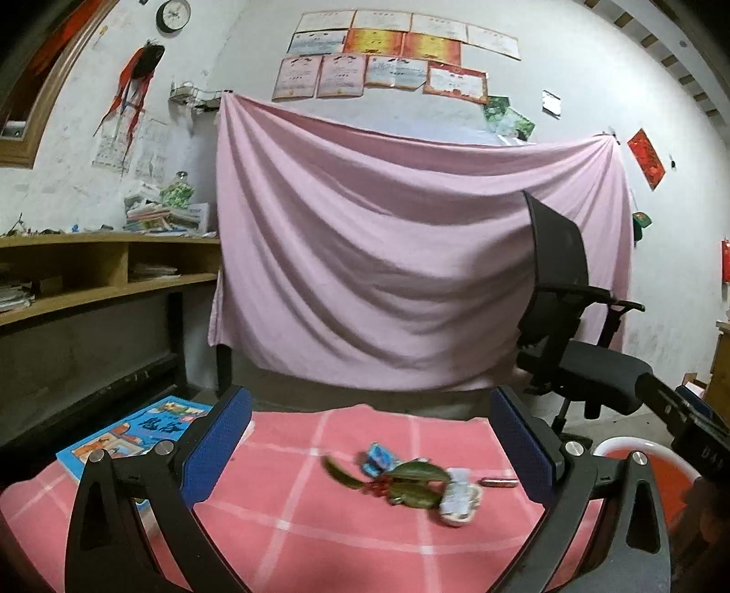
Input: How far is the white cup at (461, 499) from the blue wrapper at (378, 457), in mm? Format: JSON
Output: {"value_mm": 86}
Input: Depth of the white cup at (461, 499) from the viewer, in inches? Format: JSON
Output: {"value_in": 7.2}
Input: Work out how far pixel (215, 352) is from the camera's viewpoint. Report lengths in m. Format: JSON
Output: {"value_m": 1.114}
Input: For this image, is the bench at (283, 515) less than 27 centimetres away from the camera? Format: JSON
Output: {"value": true}
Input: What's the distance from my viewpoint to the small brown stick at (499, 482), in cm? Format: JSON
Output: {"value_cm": 21.5}
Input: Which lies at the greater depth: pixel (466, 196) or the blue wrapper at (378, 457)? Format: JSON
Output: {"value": "pixel (466, 196)"}
